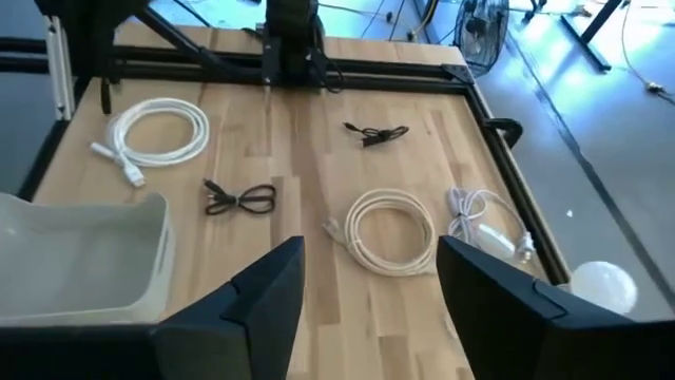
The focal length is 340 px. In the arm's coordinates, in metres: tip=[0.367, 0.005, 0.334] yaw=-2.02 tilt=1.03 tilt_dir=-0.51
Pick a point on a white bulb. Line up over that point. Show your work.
White bulb: pixel (601, 284)
Where the gripper would land: below the image
Error right in the image ≈ 0.281 m
Error up in the image ≈ 0.091 m
Image right, in the arm's axes = (cos(yaw), sin(yaw)) = (cos(-2.02), sin(-2.02)) = (-0.434, -0.901)
Image up, in the arm's axes = (-sin(yaw), cos(yaw)) = (0.901, -0.434)
Move = error right · image right + error up · image up = 0.281 · (-0.434, -0.901) + 0.091 · (0.901, -0.434) = (-0.040, -0.293) m
Target = tip + move = (0.367, 0.005) + (-0.040, -0.293) = (0.327, -0.288) m
Length of the move = √((-0.040)² + (-0.293)²) = 0.296 m
Already lined up (within 0.02 m)? 0.296 ≥ 0.02, so no
